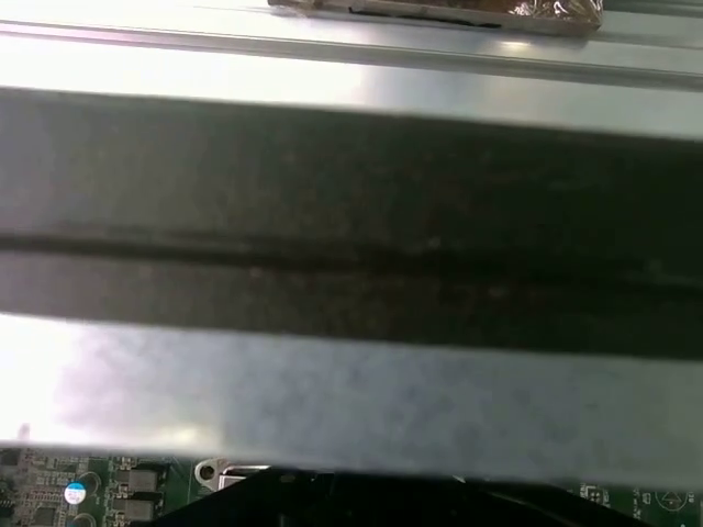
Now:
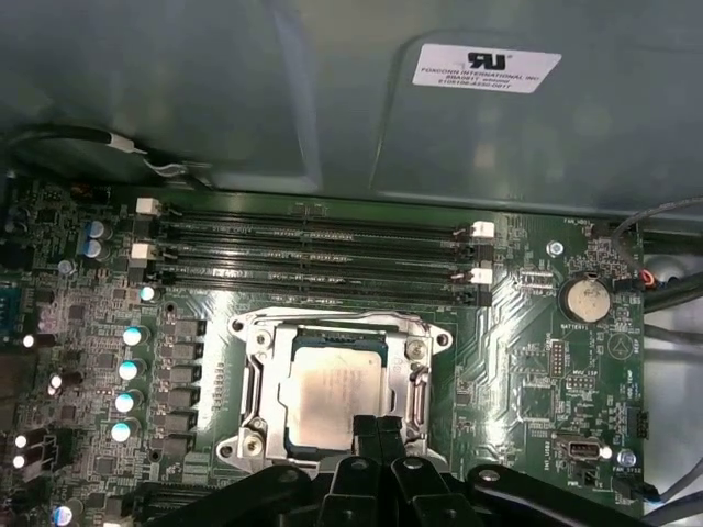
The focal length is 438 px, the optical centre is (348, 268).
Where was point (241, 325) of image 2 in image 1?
[211, 471]
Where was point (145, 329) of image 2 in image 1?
[94, 477]
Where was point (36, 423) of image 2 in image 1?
out of view
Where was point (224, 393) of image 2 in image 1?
out of view
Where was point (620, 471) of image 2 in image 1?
out of view
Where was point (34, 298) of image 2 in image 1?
out of view
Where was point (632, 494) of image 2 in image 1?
out of view
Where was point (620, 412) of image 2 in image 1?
out of view
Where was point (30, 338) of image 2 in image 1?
out of view
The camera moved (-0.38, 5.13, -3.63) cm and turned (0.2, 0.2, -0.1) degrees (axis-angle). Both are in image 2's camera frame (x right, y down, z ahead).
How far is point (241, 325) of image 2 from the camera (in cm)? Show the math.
In image 1: (211, 471)
Lens distortion: small
Corrected for the turn = (211, 471) rotated by (-0.2, -0.2, 0.1) degrees = (209, 473)
Parallax in y = 473 - 325 = 148 px
Pixels from centre = 473 - 268 = 205 px
Depth = (focal length * move down - pixels from centre * move ahead) / parallax = (438 * 5.13 - 205 * (-3.63)) / 148 = (2246.94 - (-744.15)) / 148 = 2991.09 / 148 = 20.2 cm
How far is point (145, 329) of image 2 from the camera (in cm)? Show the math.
In image 1: (94, 477)
Lens distortion: small
Corrected for the turn = (94, 477) rotated by (-0.2, -0.2, 0.1) degrees = (91, 479)
Parallax in y = 479 - 329 = 150 px
Pixels from centre = 479 - 268 = 211 px
Depth = (focal length * move down - pixels from centre * move ahead) / parallax = (438 * 5.13 - 211 * (-3.63)) / 150 = (2246.94 - (-765.93)) / 150 = 3012.87 / 150 = 20.1 cm
